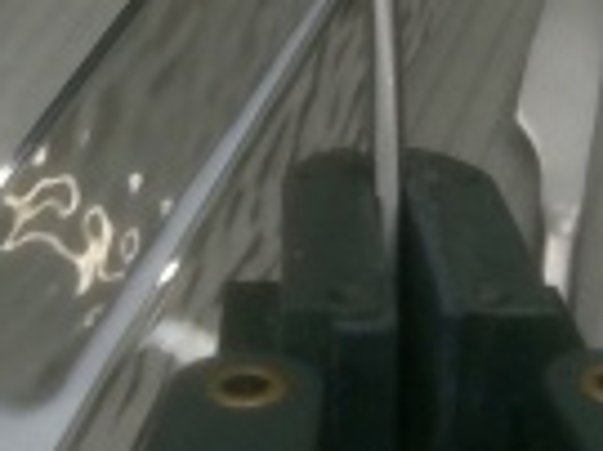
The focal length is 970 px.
The picture puts the metal knife at pixel 565,73 at a depth of 10.5 inches.
Of the surface at 439,288 and the surface at 20,341, the more distant from the viewpoint is the surface at 20,341.
The surface at 180,448 lies at roughly 2.6 inches from the camera.
The actual distance between the metal knife at pixel 565,73 and the surface at 256,341 is close to 8.1 inches.
